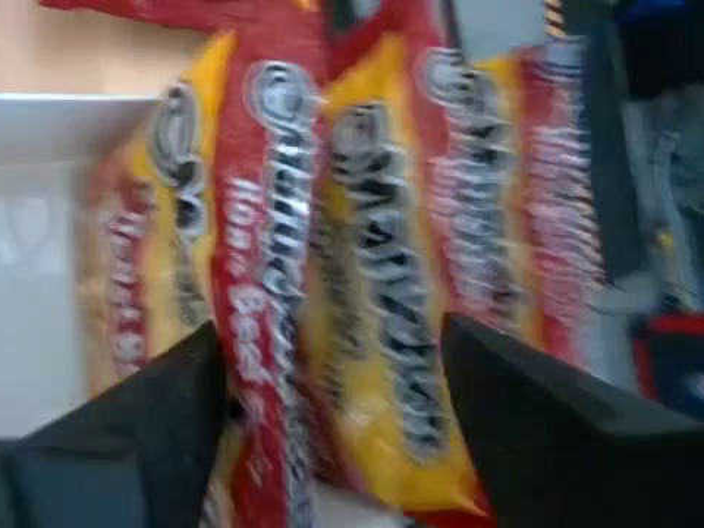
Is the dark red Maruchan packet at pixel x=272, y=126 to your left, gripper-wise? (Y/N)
Y

